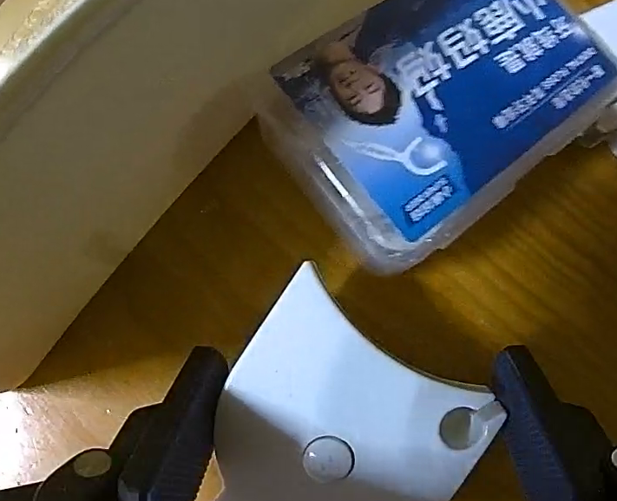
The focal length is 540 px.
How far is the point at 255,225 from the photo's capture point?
14.3cm

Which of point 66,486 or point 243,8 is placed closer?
point 66,486

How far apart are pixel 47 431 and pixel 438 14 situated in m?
0.153

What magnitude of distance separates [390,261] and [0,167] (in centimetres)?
8.1

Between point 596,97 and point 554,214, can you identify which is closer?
point 596,97

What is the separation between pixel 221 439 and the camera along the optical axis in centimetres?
10.5

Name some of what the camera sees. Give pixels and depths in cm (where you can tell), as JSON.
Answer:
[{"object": "white curved plastic holder", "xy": [338, 439], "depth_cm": 10.2}, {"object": "blue-labelled clear box", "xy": [443, 109]}, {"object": "gold round tin", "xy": [35, 31]}, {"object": "cream storage bin", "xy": [147, 57], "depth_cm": 8.0}]

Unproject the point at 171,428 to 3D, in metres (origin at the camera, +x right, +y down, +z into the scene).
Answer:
(-0.025, 0.032, 0.089)

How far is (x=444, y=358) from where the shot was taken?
0.136 m

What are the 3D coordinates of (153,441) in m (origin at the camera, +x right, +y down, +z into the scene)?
(-0.027, 0.033, 0.085)

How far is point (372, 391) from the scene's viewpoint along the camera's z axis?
10.2 centimetres

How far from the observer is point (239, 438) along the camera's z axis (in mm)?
105

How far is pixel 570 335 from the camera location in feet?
0.448

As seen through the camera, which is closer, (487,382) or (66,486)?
(66,486)

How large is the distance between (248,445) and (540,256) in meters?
0.094

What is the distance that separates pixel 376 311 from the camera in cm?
13.8

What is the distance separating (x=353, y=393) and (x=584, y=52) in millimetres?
104

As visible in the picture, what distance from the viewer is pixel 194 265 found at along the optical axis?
0.141 metres
